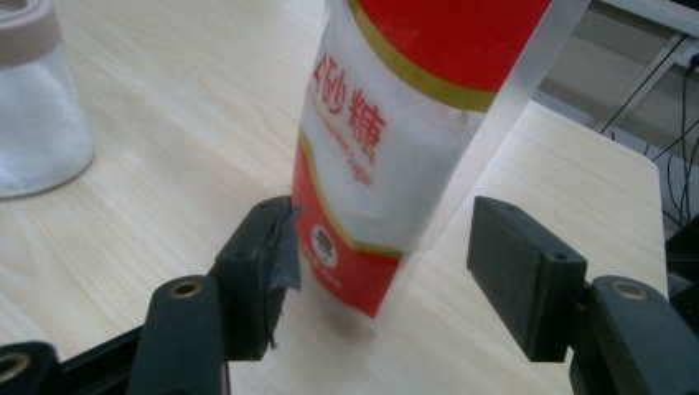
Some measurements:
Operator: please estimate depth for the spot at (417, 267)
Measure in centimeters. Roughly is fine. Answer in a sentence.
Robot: In this image, the depth of the spot at (417, 267) is roughly 23 centimeters.
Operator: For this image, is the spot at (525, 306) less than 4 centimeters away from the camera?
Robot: nope
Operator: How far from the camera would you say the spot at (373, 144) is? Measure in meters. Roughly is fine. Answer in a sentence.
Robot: The spot at (373, 144) appears at a camera distance of 0.13 meters.
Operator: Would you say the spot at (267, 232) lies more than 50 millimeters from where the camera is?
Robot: yep
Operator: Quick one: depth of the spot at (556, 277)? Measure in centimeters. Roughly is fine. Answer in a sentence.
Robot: The spot at (556, 277) has a depth from the camera of 7 centimeters.
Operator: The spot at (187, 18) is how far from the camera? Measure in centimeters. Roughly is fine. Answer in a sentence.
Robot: Looking through the camera, the spot at (187, 18) is about 39 centimeters away.
